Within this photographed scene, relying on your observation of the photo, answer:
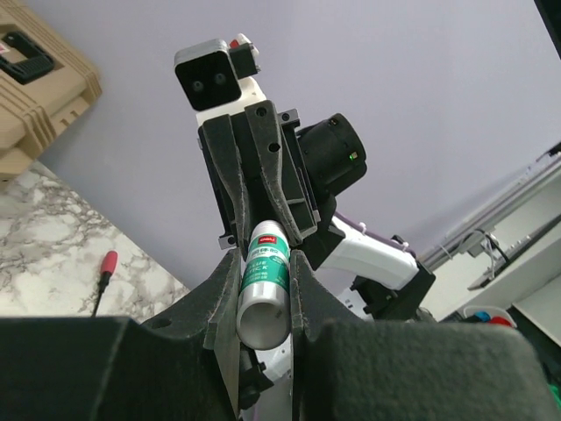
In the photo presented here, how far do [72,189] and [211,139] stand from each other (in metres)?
0.613

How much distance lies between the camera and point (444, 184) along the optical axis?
0.793 metres

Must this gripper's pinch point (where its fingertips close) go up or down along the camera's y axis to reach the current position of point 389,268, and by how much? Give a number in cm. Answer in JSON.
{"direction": "down", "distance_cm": 5.6}

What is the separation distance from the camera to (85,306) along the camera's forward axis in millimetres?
545

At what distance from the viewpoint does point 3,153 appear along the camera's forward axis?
343 mm

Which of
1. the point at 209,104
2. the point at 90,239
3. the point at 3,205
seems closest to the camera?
the point at 209,104

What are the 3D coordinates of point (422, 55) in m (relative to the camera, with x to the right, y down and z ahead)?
(0.280, -0.320, 0.685)

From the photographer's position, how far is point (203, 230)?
0.813m

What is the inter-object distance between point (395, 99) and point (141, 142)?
21.50 inches

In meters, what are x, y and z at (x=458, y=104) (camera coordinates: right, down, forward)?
(0.371, -0.234, 0.725)

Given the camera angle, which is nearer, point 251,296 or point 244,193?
point 251,296

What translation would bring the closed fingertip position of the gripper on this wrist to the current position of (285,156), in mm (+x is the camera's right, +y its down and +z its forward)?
(8, -61, 102)

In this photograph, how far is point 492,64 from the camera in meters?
0.697

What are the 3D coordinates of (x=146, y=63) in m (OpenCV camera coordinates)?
(-0.271, -0.300, 0.676)

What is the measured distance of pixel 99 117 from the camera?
708 millimetres

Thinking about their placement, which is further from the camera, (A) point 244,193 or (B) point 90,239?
(B) point 90,239

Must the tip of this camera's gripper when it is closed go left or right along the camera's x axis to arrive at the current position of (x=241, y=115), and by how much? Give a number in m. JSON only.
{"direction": "left", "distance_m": 0.025}

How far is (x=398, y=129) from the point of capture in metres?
0.739

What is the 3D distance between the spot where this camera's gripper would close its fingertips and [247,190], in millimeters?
77

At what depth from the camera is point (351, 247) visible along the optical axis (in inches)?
16.88

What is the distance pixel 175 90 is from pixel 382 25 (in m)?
0.429

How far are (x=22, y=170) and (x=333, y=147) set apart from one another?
32.8 cm

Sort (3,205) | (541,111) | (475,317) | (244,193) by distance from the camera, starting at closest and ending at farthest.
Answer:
(244,193), (3,205), (541,111), (475,317)

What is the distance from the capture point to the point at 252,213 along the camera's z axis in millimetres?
200

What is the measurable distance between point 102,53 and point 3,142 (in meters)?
0.419

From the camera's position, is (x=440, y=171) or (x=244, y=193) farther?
(x=440, y=171)

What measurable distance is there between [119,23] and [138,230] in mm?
425
